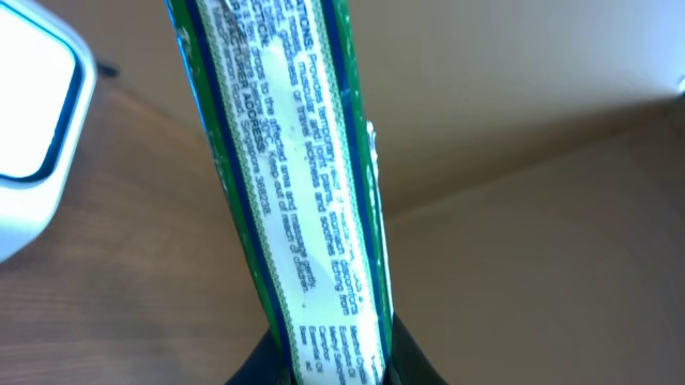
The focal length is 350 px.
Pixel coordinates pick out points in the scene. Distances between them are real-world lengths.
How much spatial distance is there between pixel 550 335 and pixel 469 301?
15.9 cm

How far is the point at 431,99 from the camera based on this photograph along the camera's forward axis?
0.475 m

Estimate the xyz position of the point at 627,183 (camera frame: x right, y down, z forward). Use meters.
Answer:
(0.600, -0.016, 0.715)

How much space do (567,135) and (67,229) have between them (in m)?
0.791

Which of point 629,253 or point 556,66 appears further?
point 629,253

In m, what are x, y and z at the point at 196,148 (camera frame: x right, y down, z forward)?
(-0.180, -0.054, 0.435)

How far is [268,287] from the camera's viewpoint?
61mm

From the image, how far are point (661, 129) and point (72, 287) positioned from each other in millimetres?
1011

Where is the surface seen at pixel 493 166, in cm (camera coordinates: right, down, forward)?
(32.7, -5.3, 73.3)

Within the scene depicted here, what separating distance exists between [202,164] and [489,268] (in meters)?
0.627

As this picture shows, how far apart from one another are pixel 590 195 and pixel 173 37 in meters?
0.818

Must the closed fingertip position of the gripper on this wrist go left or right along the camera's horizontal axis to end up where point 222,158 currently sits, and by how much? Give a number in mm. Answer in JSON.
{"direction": "left", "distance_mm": 19}

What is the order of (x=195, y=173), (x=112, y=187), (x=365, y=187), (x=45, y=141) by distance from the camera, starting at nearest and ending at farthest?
(x=365, y=187) → (x=45, y=141) → (x=112, y=187) → (x=195, y=173)

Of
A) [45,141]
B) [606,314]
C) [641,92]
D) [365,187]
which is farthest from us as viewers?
[606,314]

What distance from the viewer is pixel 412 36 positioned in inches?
14.36

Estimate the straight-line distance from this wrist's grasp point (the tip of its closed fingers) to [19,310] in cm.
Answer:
22.6

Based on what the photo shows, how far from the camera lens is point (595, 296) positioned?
0.670 metres

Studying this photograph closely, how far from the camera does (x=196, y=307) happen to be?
1.118 feet

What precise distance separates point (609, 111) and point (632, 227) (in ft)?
0.793

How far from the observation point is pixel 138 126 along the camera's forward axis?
35.6cm

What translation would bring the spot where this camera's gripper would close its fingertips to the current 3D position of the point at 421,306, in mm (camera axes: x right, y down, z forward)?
(184, 225, 685)

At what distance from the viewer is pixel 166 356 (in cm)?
28.9

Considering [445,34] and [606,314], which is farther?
[606,314]

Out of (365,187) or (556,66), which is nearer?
(365,187)

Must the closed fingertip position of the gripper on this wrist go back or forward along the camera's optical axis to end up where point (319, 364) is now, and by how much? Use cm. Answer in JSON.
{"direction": "back", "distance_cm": 3.2}

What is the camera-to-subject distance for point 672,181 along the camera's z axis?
2.259 ft

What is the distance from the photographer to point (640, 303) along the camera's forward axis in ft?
2.108
